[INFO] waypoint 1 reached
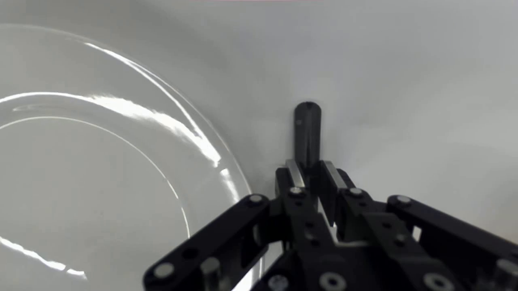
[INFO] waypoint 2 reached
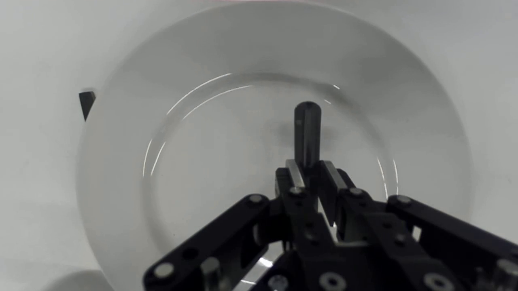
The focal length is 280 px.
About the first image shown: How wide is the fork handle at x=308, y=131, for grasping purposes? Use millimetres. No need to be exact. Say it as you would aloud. sixteen millimetres
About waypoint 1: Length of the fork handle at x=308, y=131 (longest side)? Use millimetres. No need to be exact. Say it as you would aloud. forty millimetres
